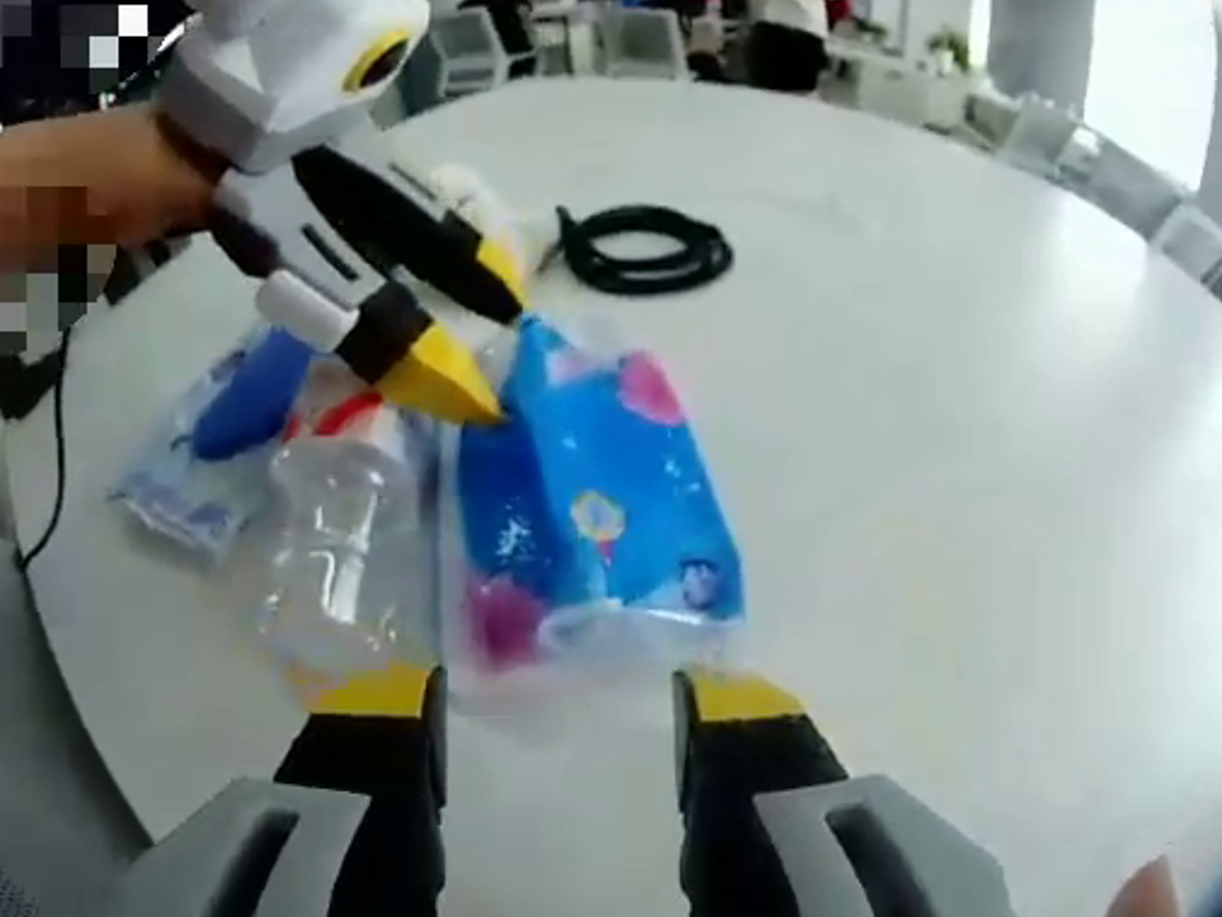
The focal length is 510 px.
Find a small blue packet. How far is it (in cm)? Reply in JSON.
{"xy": [598, 540], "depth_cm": 14.6}
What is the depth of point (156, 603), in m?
0.183
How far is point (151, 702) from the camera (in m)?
0.150
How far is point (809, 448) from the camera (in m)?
0.203
